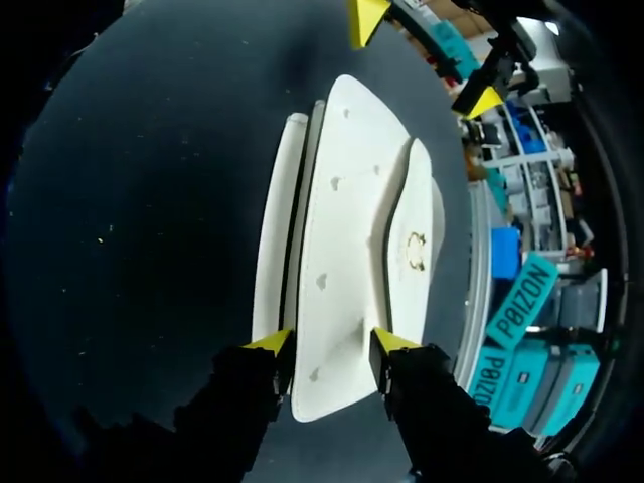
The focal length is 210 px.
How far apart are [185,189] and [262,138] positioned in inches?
2.50

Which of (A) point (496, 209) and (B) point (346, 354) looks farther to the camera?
(A) point (496, 209)

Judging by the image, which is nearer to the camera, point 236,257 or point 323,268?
point 323,268

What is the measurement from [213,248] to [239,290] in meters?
0.03

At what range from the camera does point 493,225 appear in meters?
0.70

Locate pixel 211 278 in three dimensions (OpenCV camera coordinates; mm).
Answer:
(-71, 16, 110)

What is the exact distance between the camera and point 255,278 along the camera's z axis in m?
0.13

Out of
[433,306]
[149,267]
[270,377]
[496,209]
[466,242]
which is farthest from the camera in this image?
[496,209]

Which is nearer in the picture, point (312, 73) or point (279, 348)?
point (279, 348)

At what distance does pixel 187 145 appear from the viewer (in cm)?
9.7

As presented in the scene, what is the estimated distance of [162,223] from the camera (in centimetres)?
9.1

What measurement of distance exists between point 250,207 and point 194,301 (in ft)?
0.22

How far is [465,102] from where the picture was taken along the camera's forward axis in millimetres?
111

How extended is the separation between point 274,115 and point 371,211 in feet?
0.34

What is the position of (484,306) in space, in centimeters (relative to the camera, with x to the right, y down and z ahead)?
(56.2, 20.7, 62.8)

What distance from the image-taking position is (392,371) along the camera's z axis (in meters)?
0.07

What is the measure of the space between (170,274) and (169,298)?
0.045 ft

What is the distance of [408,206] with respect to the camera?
0.466 ft

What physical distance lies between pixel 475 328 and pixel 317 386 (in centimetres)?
80.4

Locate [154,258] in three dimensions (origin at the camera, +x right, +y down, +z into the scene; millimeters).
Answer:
(-99, 4, 88)

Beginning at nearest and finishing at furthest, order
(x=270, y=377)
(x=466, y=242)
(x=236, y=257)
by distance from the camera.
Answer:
(x=270, y=377) < (x=236, y=257) < (x=466, y=242)

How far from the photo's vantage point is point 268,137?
131 mm

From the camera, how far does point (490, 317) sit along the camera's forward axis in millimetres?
622
